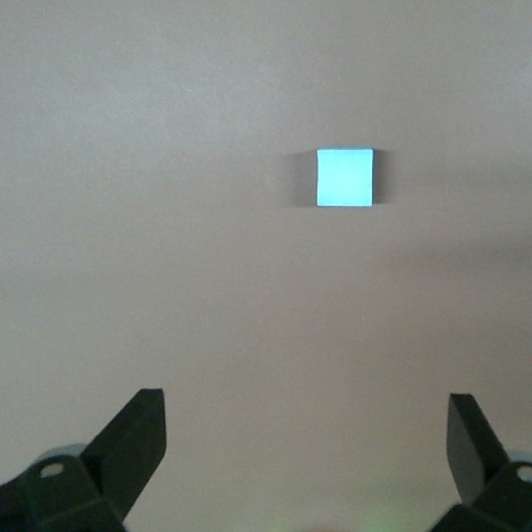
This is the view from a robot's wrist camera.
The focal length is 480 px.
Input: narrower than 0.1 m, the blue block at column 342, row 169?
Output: yes
